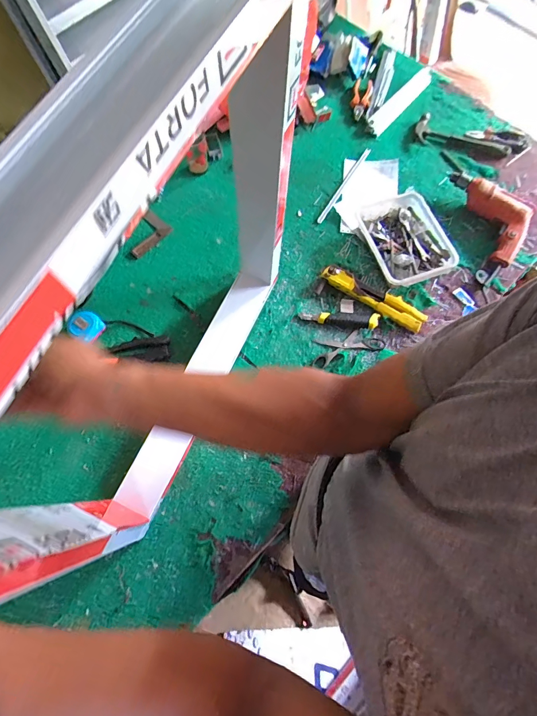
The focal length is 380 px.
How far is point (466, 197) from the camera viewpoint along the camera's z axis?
3.106 feet

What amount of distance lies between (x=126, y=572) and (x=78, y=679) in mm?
483

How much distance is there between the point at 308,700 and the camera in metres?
0.30

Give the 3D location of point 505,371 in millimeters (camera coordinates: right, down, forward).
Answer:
(141, 8, 227)

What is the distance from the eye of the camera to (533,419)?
0.20m

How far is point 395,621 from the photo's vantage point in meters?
0.22

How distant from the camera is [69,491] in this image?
2.376 ft

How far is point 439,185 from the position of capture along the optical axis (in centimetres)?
97.1

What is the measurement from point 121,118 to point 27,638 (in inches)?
24.73

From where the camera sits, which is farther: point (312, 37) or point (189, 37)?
point (312, 37)

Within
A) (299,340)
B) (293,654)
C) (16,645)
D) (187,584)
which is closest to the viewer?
(16,645)

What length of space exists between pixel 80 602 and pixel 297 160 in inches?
42.51

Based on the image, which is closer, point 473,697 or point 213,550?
point 473,697

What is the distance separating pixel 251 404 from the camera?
0.36m

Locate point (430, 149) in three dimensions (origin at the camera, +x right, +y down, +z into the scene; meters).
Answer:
(0.440, -0.568, 1.038)

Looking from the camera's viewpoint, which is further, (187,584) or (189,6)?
(187,584)

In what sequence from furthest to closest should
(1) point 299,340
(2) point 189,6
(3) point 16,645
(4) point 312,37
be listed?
(4) point 312,37
(1) point 299,340
(2) point 189,6
(3) point 16,645

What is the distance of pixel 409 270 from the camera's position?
0.86 meters

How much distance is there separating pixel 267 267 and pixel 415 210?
0.40 meters

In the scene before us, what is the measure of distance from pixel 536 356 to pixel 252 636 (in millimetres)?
1305

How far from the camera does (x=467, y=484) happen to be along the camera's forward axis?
0.740 ft

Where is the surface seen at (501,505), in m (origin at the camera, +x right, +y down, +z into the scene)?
(0.123, 0.078, 0.202)

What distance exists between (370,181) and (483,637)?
1003mm
